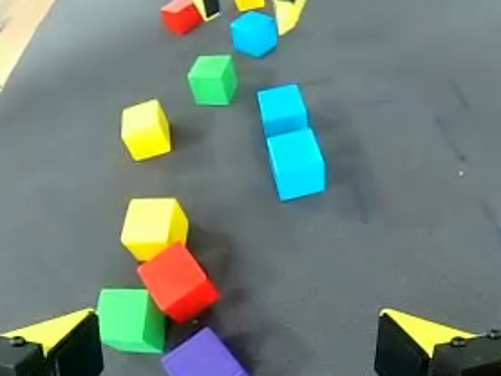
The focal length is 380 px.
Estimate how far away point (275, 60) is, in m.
0.338
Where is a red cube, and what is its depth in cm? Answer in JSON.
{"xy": [174, 277], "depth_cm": 19.4}
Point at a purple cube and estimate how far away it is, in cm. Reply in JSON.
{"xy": [201, 366], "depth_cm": 16.4}
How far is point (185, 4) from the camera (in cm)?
38.2
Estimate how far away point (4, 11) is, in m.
2.926
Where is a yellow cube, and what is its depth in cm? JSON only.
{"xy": [145, 132], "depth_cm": 27.2}
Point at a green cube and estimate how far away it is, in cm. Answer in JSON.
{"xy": [210, 76], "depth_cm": 29.2}
